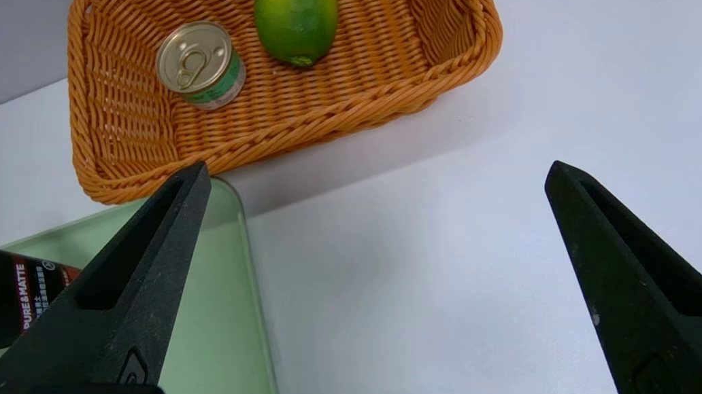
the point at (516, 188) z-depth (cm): 32.4
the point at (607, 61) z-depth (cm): 33.8
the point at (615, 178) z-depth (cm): 31.2
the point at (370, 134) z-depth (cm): 36.0
